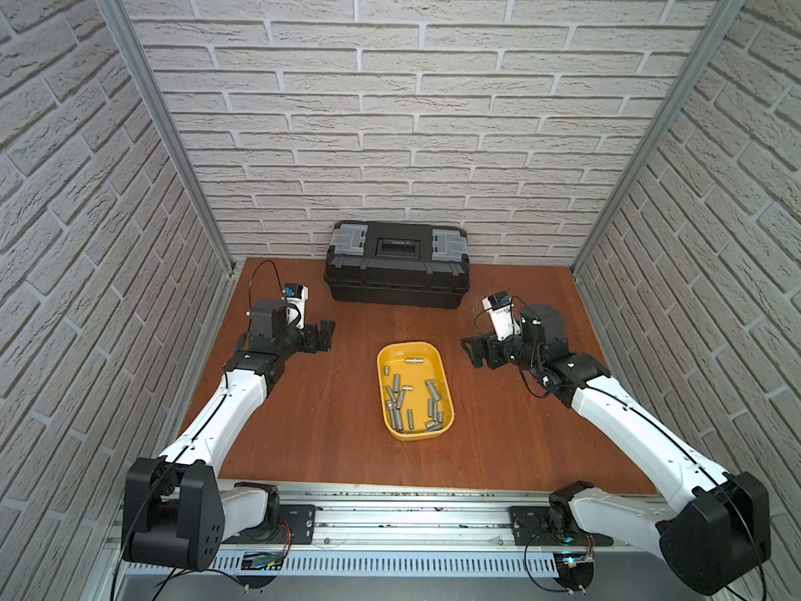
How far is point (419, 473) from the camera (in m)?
0.825
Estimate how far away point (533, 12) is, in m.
0.730
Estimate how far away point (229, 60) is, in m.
0.798
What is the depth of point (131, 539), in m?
0.413
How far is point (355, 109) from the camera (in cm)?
87.8
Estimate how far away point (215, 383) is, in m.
0.961
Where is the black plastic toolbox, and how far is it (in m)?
(374, 263), 1.006 m
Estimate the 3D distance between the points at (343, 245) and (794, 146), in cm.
90.5
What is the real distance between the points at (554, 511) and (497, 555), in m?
0.163
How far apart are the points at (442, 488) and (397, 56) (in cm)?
95.2
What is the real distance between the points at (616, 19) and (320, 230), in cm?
86.7
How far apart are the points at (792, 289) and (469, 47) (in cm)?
73.4
